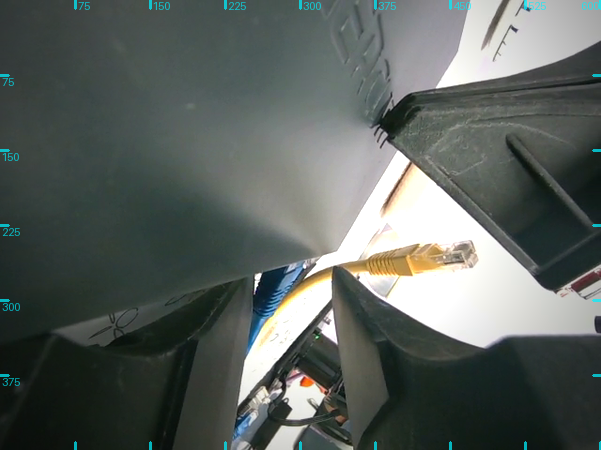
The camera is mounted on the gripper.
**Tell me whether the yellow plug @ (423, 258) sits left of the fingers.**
No.

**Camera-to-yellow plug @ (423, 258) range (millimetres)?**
~136 mm.

